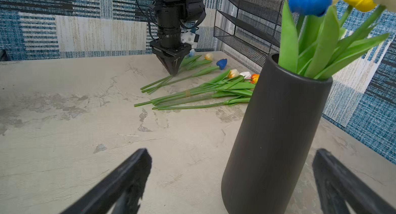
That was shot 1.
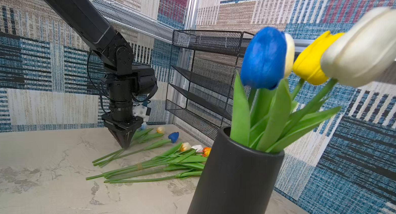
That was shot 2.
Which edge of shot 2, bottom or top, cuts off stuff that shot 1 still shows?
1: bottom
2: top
1
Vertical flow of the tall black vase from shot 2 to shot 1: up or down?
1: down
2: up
2
